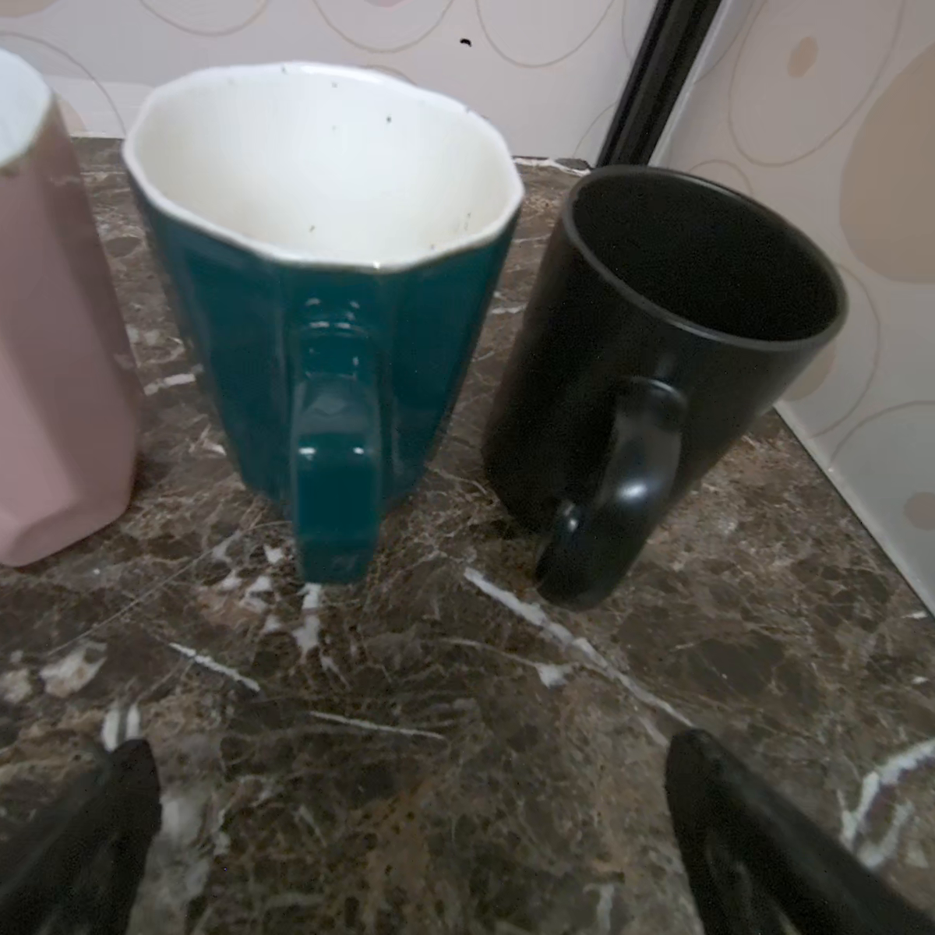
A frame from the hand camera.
camera image wise should i go up or down to be aiming at the black cylindrical mug @ (665, 365) Answer: up
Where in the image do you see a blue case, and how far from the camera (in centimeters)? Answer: Blue case not visible.
